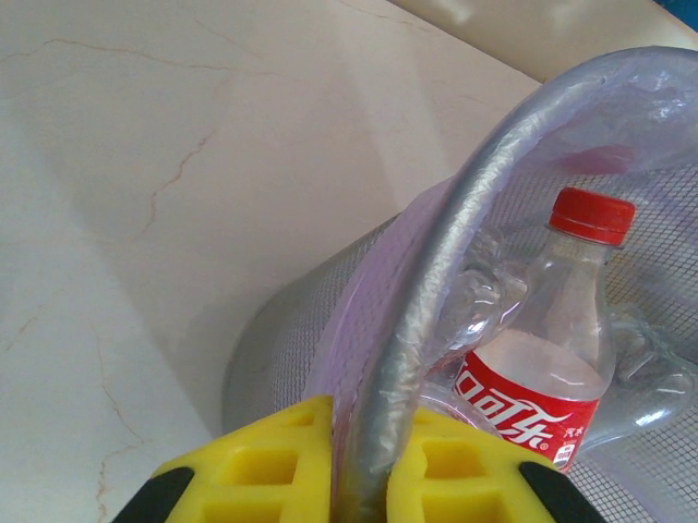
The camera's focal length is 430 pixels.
Query: please estimate depth for point (660, 99)
[centimetres] Roughly is fine. Say it as you would aloud.
Result: twelve centimetres
Query: Distance of point (43, 367) from camera < 58 centimetres? Reply YES or NO.
Result: YES
Query: Which would the camera see as farther away: point (85, 418) or point (413, 411)?
Result: point (85, 418)
